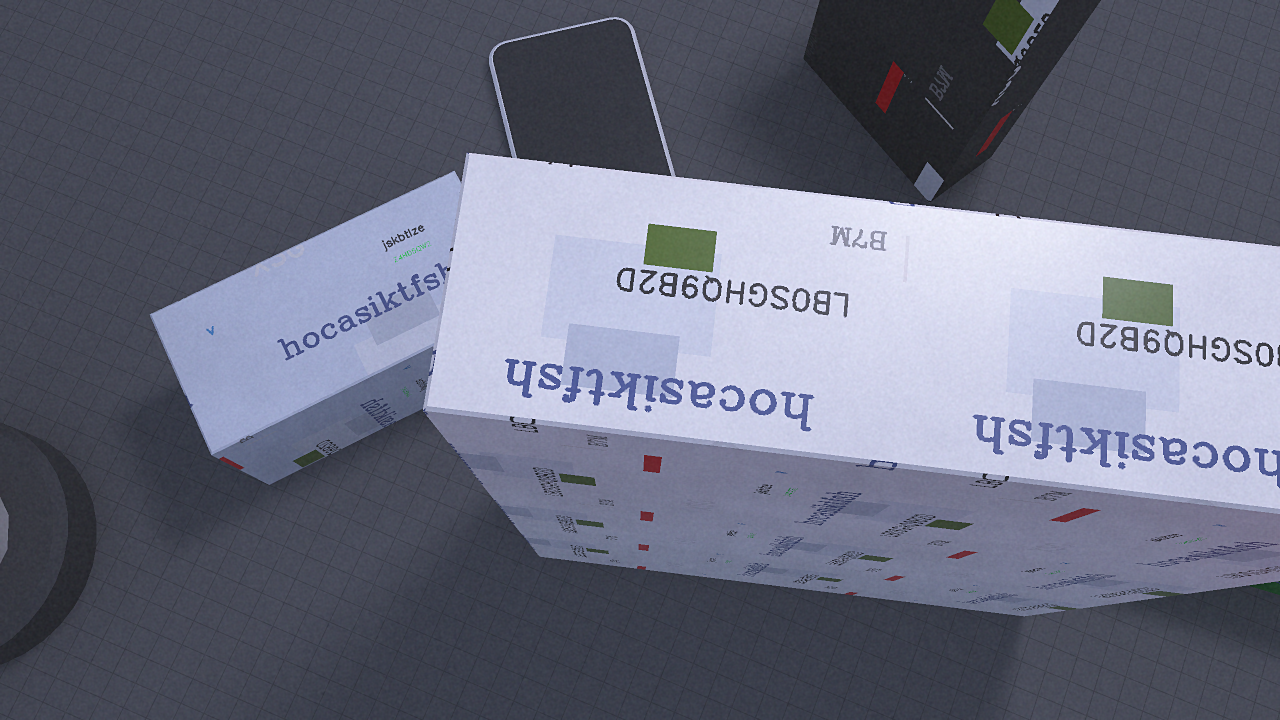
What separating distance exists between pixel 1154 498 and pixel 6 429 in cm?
44.5

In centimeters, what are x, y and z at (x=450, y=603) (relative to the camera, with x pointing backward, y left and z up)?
(-50.9, 8.0, -10.3)

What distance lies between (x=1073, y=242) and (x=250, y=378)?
321 mm

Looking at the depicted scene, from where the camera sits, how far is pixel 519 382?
226mm

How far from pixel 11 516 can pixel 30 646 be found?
0.187 ft

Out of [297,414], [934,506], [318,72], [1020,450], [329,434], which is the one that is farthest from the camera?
[318,72]

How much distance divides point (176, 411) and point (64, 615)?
9.5 cm

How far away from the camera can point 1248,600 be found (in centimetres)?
51.1

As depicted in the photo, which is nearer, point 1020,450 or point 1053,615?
point 1020,450

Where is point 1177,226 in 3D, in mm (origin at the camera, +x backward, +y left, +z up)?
(-553, -246, 61)

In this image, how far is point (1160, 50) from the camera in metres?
0.576

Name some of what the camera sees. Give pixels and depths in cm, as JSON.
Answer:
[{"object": "box", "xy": [860, 390], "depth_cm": 22.6}]

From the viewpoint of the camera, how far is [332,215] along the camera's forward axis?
552 mm

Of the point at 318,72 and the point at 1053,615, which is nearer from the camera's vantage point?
the point at 1053,615

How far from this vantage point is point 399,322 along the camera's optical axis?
0.460 m

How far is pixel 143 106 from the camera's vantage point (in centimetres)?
56.4

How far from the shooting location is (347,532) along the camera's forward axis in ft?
1.692

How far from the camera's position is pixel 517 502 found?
34.2 cm
